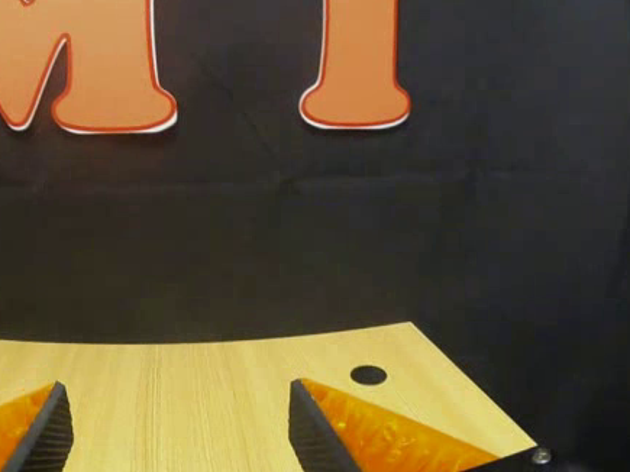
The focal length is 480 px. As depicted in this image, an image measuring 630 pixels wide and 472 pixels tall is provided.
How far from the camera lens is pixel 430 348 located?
2.323 ft

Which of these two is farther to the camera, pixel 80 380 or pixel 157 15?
pixel 80 380

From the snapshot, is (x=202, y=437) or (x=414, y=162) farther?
(x=414, y=162)

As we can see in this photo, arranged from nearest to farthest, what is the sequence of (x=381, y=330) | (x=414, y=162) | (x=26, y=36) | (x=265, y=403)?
(x=26, y=36), (x=265, y=403), (x=414, y=162), (x=381, y=330)

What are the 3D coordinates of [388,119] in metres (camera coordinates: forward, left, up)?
(0.610, -0.106, 0.172)

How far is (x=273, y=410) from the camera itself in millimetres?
552

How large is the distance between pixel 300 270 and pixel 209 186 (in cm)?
19.8

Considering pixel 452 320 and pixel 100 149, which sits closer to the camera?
pixel 100 149

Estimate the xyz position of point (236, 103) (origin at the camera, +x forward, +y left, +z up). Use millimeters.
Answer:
(536, 90, 181)

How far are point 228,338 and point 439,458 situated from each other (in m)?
0.63

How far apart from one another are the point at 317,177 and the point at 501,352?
54.2 cm

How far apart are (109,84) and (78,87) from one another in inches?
1.46

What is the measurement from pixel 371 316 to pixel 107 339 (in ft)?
1.38

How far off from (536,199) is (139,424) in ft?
2.36

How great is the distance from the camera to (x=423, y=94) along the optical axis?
61.1cm

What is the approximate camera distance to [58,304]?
0.59 metres

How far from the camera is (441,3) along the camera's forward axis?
1.842ft

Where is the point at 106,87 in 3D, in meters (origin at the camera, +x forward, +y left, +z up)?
(0.472, 0.235, 0.195)

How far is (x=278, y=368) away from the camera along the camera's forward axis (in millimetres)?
643

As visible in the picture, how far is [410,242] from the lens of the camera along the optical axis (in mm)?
712

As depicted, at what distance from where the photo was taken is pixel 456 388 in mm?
603

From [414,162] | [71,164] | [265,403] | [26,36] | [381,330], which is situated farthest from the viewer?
[381,330]

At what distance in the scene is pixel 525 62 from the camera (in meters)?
0.64
